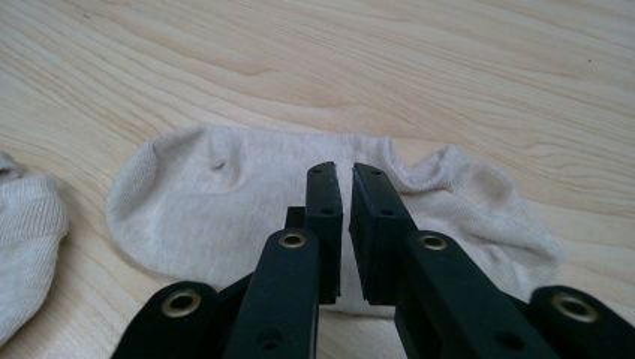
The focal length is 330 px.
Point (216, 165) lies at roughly 15.2cm from the camera.
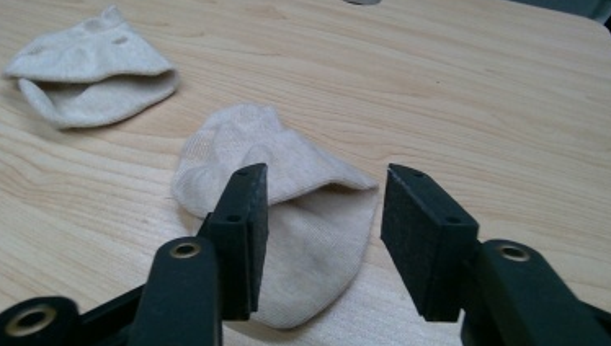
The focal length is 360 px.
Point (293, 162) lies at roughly 17.4cm from the camera.
